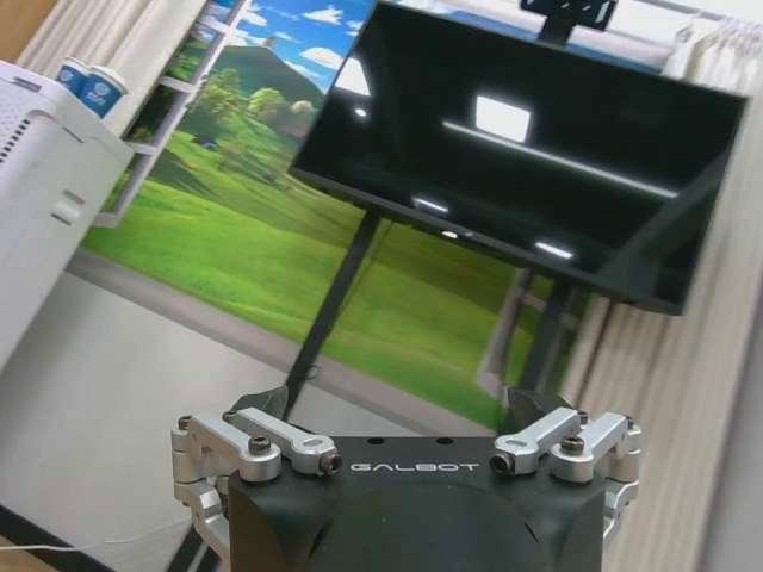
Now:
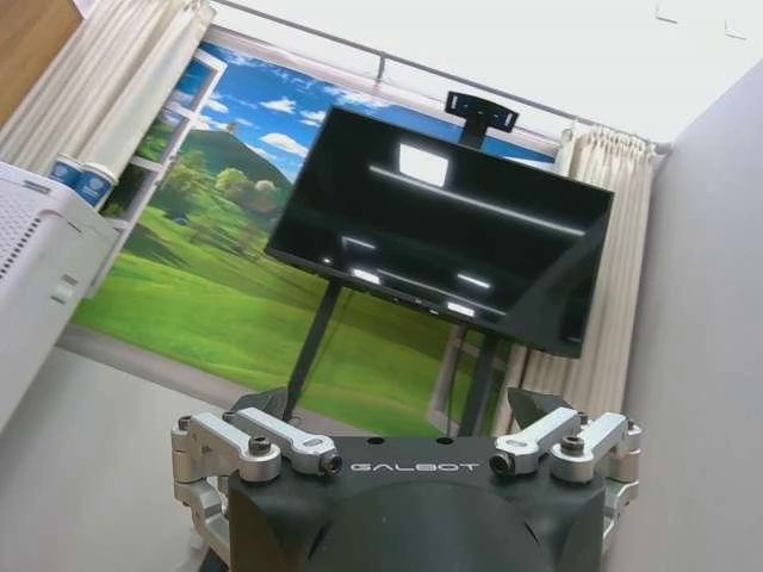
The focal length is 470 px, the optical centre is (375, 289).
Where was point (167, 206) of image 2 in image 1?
[196, 130]
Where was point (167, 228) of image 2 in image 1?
[195, 153]
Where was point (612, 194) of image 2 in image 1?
[747, 102]
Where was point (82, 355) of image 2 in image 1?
[99, 286]
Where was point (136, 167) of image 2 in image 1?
[166, 88]
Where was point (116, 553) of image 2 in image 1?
[125, 497]
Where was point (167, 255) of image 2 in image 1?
[193, 183]
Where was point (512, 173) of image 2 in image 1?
[602, 75]
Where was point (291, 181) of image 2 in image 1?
hidden
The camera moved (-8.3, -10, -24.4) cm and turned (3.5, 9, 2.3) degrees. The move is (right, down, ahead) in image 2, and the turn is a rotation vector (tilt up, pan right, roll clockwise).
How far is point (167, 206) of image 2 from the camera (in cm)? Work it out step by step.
Same point in image 1: (196, 130)
Lens distortion: small
Corrected for the turn = (196, 130) rotated by (-3.5, -9, -2.3) degrees = (104, 160)
Disparity in x = 104 - 167 = -63 px
Pixels from centre = 104 - 375 = -271 px
Depth = (focal length * move right - pixels from centre * move ahead) / disparity = (470 * (-8.3) - (-271) * (-24.4)) / (-63) = (-3901 - 6612.4) / (-63) = -10513.4 / (-63) = 166.9 cm
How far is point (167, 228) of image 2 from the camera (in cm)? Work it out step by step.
Same point in image 1: (195, 153)
Lens distortion: small
Corrected for the turn = (195, 153) rotated by (-3.5, -9, -2.3) degrees = (103, 184)
Disparity in x = 103 - 167 = -64 px
Pixels from centre = 103 - 375 = -272 px
Depth = (focal length * move right - pixels from centre * move ahead) / disparity = (470 * (-8.3) - (-272) * (-24.4)) / (-64) = (-3901 - 6636.8) / (-64) = -10537.8 / (-64) = 164.7 cm
